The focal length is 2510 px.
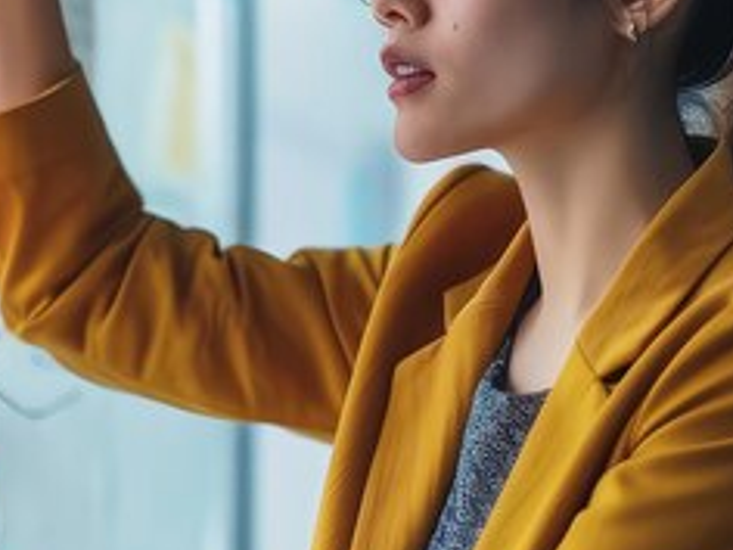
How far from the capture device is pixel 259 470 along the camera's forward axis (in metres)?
2.88

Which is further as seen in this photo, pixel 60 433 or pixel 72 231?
pixel 60 433

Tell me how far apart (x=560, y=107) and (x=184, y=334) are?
1.15 ft

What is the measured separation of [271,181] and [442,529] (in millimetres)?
1277

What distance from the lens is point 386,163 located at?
3.17m

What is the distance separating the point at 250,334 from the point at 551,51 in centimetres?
36

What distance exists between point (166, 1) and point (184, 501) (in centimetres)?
51

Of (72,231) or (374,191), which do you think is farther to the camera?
(374,191)

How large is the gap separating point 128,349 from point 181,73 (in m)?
0.78

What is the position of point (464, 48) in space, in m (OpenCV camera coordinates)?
(0.06, -0.14, 1.60)

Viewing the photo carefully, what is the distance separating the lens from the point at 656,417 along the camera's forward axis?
149cm

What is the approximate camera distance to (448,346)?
1.72 m

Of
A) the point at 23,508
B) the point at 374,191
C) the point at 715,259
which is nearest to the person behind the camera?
the point at 715,259

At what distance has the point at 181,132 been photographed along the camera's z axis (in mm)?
2543

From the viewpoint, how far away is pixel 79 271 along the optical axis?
179 centimetres

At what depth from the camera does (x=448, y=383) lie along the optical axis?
169 cm

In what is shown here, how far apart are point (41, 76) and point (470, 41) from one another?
1.07ft

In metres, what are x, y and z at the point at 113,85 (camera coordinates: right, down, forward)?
(-0.24, -0.18, 2.32)

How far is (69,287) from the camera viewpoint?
1.78 meters

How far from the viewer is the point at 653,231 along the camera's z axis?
1.60m

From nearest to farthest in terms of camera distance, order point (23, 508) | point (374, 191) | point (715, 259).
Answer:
point (715, 259)
point (23, 508)
point (374, 191)

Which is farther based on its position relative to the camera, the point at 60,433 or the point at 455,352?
the point at 60,433

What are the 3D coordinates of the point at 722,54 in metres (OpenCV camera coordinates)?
(0.25, -0.15, 1.76)
